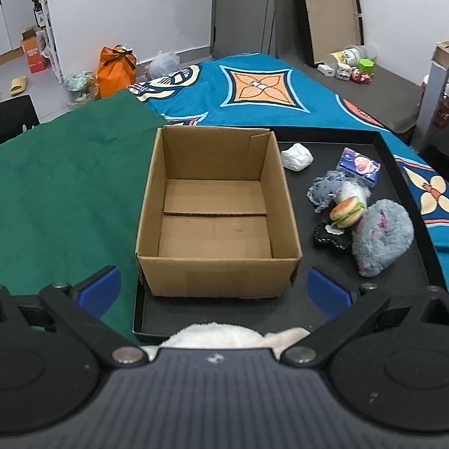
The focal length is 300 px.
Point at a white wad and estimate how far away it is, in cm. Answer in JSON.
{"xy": [296, 156], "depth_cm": 45.6}
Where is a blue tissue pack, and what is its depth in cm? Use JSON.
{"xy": [360, 166], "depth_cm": 45.3}
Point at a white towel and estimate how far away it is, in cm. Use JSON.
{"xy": [219, 334], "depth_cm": 22.5}
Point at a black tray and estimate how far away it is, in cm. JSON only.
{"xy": [399, 178], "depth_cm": 44.1}
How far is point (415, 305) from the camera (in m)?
0.07
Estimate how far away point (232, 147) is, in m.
0.40
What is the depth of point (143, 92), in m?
0.63
